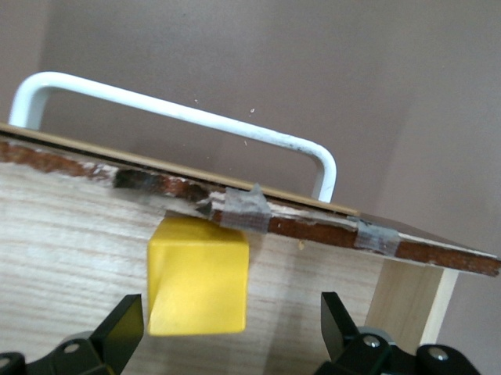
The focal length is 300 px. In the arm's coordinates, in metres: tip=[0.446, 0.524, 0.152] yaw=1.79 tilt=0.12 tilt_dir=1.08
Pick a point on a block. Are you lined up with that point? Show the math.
Block: at (200, 276)
Spot straight below the gripper: (232, 298)
Gap right in the image ~ -0.015 m
Gap up in the image ~ 0.023 m
Image right, in the arm's axes = (cos(yaw), sin(yaw)) = (cos(1.79), sin(1.79)) = (-0.217, 0.976)
Image up, in the arm's axes = (-sin(yaw), cos(yaw)) = (-0.976, -0.217)
Move = gap right * image right + gap up * image up = -0.015 * (-0.217, 0.976) + 0.023 * (-0.976, -0.217) = (-0.019, -0.020) m
Goal = tip + move = (0.446, 0.524) + (-0.019, -0.020) = (0.427, 0.504) m
Length of the move = sqrt((-0.019)**2 + (-0.020)**2) = 0.028 m
Lined up (within 0.02 m)? 0.028 >= 0.02, so no
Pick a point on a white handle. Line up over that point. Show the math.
White handle: at (181, 113)
Spot straight below the gripper: (232, 298)
Gap right in the image ~ -0.023 m
Gap up in the image ~ 0.098 m
Image right, in the arm's axes = (cos(yaw), sin(yaw)) = (cos(1.79), sin(1.79)) = (-0.217, 0.976)
Image up, in the arm's axes = (-sin(yaw), cos(yaw)) = (-0.976, -0.217)
Move = gap right * image right + gap up * image up = -0.023 * (-0.217, 0.976) + 0.098 * (-0.976, -0.217) = (-0.091, -0.044) m
Goal = tip + move = (0.446, 0.524) + (-0.091, -0.044) = (0.355, 0.480) m
Length of the move = sqrt((-0.091)**2 + (-0.044)**2) = 0.101 m
Lined up to begin with (within 0.02 m)? 0.101 >= 0.02, so no
